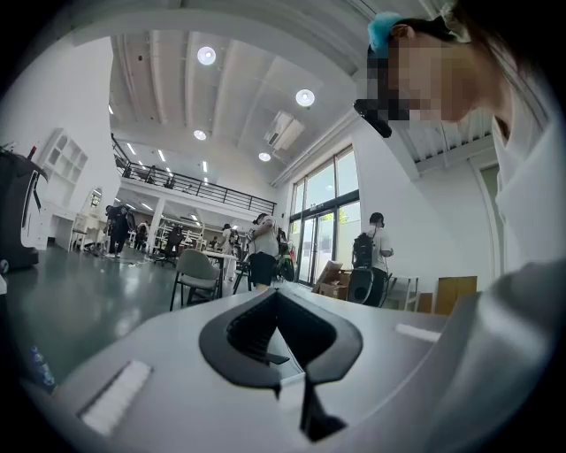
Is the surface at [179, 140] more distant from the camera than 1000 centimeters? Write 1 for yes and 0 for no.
0

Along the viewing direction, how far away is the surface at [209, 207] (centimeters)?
588.8 centimeters

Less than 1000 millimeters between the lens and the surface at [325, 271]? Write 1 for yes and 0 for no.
0

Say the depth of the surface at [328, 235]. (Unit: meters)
4.017 meters

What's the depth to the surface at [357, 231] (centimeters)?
314.6 centimeters

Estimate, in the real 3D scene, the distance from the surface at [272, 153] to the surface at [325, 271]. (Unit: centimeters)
577.3 centimeters

